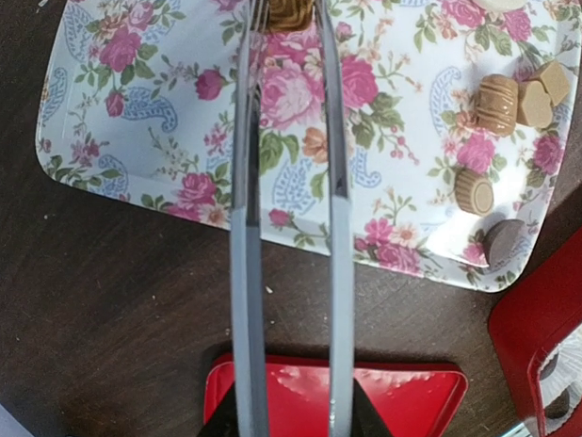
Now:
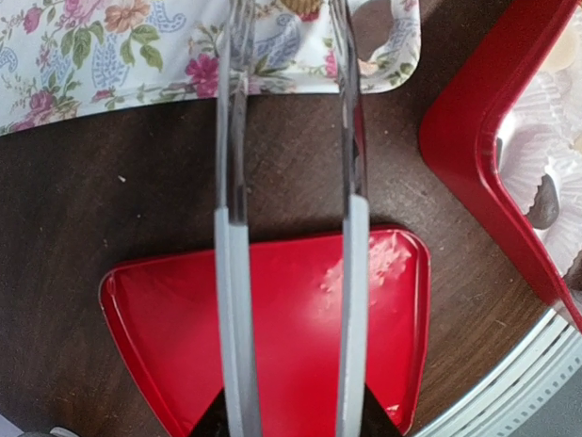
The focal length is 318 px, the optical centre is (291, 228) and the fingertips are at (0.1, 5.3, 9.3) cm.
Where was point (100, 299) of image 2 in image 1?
[208, 377]
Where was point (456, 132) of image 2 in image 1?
[523, 335]
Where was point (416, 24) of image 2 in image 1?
[530, 248]
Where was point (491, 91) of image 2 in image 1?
[558, 319]
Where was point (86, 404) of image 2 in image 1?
[124, 432]
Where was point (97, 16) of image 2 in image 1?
[295, 130]
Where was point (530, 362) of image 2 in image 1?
out of view
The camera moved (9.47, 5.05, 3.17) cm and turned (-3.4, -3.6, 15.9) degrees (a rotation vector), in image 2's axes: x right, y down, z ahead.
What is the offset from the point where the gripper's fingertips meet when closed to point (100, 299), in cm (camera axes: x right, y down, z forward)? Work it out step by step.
In image 1: (208, 377)
Lens distortion: too large to triangulate
Estimated depth: about 15.6 cm
Right of the camera: about -10.9 cm
Down from the camera: about 4.1 cm
From the fingertips = (right, down, depth) - fingertips = (-10.9, 4.1, 15.6) - (0.1, 5.3, 9.3) = (-11.0, -1.2, 6.3) cm
If I closed now, would that point be between the fingertips? no
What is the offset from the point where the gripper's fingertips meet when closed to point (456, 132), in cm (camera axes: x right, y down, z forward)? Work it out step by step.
In image 1: (523, 335)
Lens distortion: too large to triangulate
Estimated depth: about 10.9 cm
Right of the camera: about 6.4 cm
Down from the camera: about -3.8 cm
From the fingertips = (right, down, depth) - fingertips = (6.4, -3.8, 10.9) - (0.1, 5.3, 9.3) = (6.3, -9.1, 1.6) cm
If I closed now, would that point be between the fingertips? no
